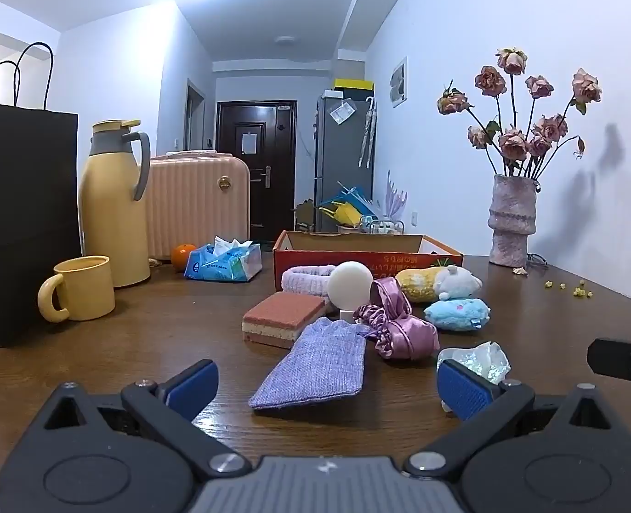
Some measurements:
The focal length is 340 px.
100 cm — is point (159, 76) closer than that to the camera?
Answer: no
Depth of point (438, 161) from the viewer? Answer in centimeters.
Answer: 182.3
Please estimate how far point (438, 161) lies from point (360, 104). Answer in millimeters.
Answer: 1730
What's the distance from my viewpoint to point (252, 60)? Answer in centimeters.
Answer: 436.8
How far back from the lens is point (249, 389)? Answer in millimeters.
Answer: 298
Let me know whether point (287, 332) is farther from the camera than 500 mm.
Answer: no
